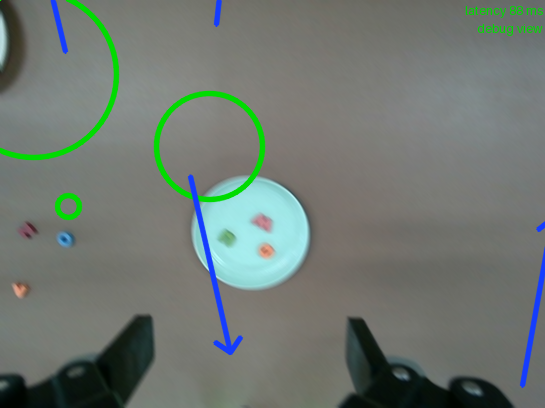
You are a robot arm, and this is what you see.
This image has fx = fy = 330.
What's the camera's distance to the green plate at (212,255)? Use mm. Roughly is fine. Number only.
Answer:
586
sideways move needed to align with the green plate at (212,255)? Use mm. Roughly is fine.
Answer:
96 left
